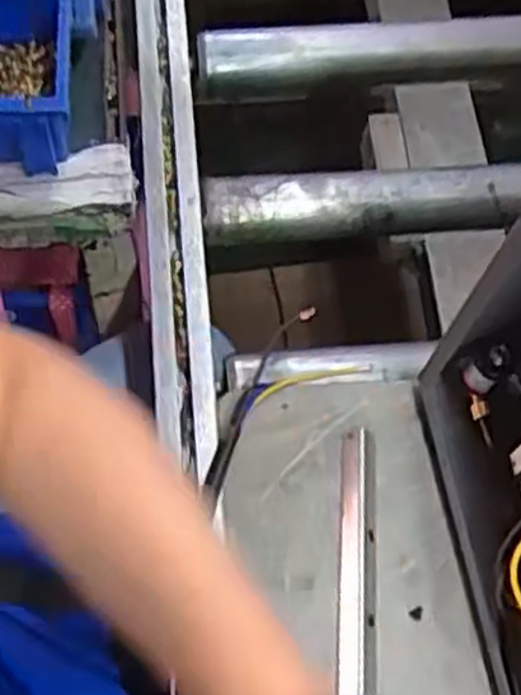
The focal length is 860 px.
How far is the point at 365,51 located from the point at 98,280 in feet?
0.952

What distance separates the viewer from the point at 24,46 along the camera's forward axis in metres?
0.602

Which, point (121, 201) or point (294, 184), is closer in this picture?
point (121, 201)

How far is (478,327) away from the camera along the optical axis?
509mm

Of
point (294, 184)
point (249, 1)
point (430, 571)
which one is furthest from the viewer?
point (249, 1)

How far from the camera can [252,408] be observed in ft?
1.836

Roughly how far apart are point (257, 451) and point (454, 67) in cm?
41.1

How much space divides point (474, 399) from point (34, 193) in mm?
323

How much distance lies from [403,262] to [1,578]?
1.893 feet

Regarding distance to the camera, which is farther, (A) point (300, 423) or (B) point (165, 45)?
(B) point (165, 45)

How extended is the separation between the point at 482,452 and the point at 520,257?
0.163 m

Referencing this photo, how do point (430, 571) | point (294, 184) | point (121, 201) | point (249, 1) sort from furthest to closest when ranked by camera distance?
point (249, 1)
point (294, 184)
point (121, 201)
point (430, 571)

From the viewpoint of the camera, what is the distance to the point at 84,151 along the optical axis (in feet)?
2.000

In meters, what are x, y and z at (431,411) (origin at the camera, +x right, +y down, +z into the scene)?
(0.109, 0.043, 0.560)

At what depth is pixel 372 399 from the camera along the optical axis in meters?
0.569

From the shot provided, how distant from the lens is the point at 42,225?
1.968 ft

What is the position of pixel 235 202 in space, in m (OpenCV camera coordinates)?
(-0.020, -0.105, 0.652)

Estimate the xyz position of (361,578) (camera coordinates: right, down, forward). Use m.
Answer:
(0.061, 0.141, 0.511)

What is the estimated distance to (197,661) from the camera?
268 millimetres

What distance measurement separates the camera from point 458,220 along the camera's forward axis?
68.8cm

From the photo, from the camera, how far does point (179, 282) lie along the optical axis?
2.040 ft

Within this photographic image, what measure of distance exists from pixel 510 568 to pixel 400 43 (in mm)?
466

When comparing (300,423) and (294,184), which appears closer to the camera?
(300,423)
